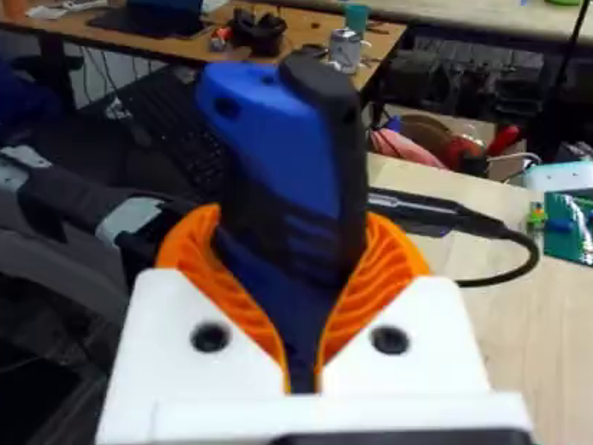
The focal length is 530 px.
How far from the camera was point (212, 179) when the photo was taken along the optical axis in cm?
84.3

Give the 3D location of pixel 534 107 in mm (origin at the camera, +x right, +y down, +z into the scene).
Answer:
(1307, -635, 2896)

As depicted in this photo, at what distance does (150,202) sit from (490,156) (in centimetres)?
91.2

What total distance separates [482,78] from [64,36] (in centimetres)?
232.8

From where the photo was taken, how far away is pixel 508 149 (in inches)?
44.79

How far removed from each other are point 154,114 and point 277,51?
73.6 cm

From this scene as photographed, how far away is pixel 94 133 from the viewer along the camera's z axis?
1.942 metres

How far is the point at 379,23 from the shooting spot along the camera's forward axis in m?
1.945

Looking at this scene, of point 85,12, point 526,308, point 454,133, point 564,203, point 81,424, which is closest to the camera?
point 526,308

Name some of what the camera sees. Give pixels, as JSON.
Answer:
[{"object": "screwdriver", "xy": [287, 164]}]

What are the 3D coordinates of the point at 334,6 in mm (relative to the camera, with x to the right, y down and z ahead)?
(163, -931, 2231)

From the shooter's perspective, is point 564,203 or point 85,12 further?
point 85,12

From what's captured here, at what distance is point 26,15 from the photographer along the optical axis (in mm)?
1853

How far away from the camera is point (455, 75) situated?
10.214ft

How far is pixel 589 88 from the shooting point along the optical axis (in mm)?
2556

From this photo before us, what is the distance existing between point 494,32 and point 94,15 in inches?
61.02

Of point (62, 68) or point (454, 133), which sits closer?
point (454, 133)

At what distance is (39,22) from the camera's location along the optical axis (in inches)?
70.32
